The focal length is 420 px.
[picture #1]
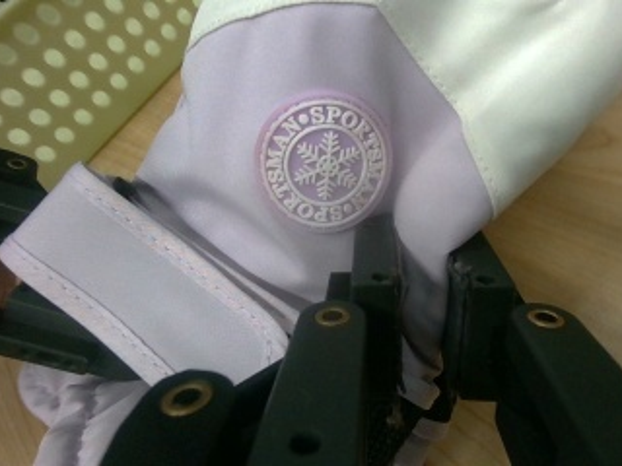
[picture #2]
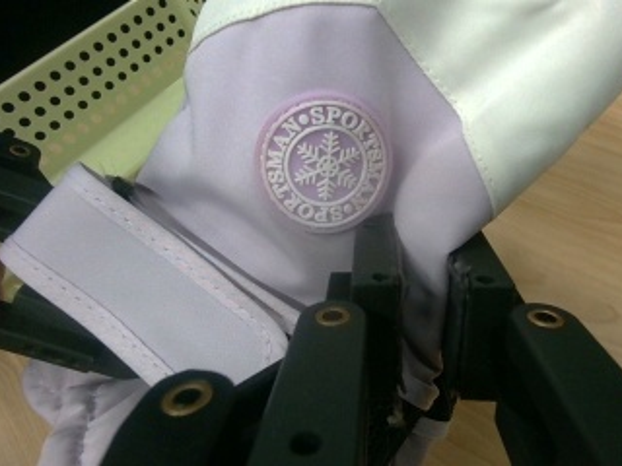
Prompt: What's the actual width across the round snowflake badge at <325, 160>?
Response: ~2.8 cm

